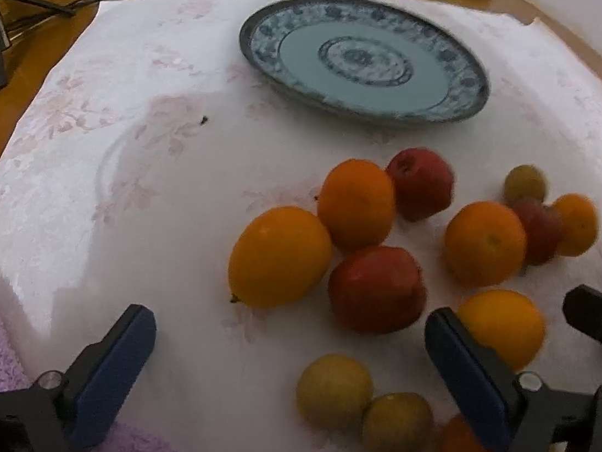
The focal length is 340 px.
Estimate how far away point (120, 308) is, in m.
0.118
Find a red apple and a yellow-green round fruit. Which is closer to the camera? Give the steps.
Red apple: pixel (423, 178), depth ~ 13.0 cm
Yellow-green round fruit: pixel (334, 390), depth ~ 9.0 cm
Compare the depths: 9.0 < 13.0
Answer: yellow-green round fruit
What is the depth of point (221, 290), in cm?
12.6
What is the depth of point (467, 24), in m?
0.296
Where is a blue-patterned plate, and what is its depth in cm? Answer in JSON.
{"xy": [368, 59], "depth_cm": 21.7}
